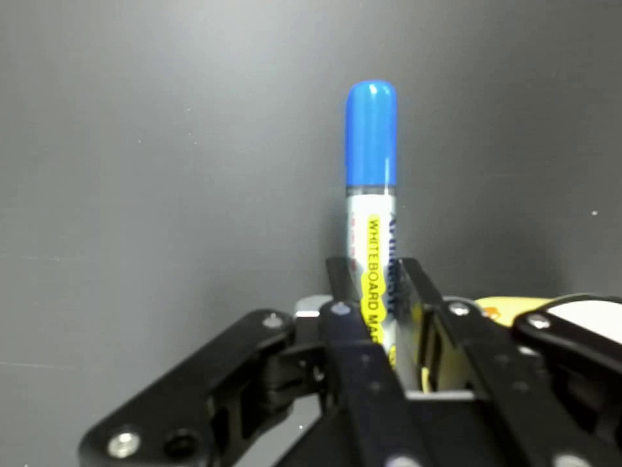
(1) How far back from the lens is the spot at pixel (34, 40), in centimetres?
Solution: 26.6 cm.
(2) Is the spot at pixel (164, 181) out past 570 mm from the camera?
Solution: No
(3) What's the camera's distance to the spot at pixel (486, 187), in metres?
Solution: Roughly 0.284 m from the viewpoint.
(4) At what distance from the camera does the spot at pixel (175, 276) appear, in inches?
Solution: Roughly 10.4 in.
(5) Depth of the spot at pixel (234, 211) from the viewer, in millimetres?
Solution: About 270 mm.
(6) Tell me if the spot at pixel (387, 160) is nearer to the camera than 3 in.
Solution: No
